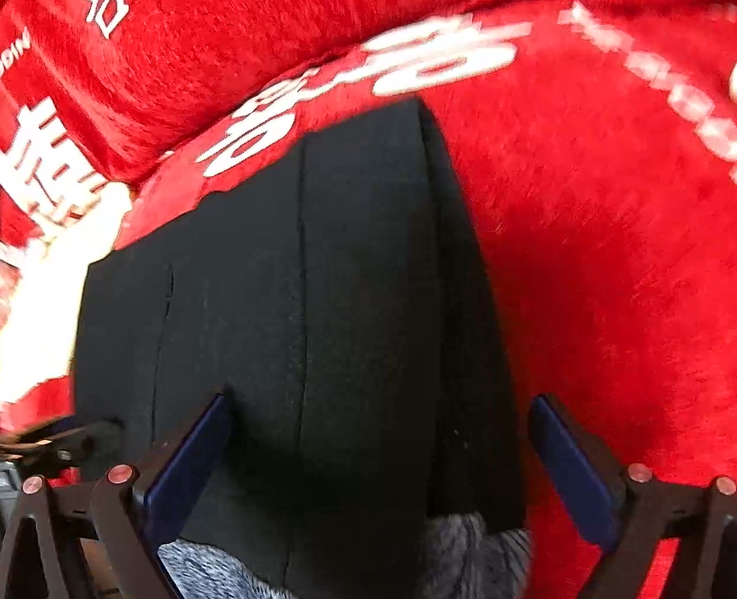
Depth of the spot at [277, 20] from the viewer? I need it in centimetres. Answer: 31.4 centimetres
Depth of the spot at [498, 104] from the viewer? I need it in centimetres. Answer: 20.0 centimetres
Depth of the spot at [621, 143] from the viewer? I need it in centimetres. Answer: 14.8 centimetres
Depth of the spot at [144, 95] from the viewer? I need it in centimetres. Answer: 38.3 centimetres
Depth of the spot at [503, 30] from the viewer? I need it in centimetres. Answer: 25.7 centimetres
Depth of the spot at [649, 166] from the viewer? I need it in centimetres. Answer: 13.6 centimetres
